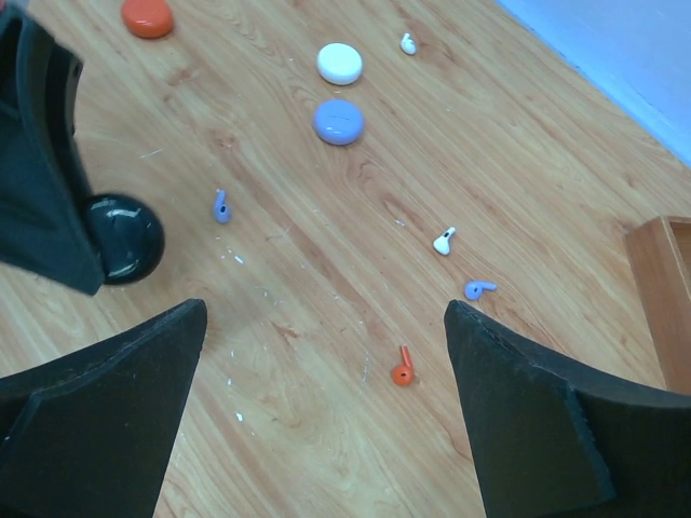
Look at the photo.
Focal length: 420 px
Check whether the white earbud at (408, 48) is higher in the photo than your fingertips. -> yes
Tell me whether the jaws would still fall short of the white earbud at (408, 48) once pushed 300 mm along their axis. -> yes
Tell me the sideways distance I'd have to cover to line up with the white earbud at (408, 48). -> right 85 mm
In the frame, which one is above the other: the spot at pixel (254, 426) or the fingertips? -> the fingertips
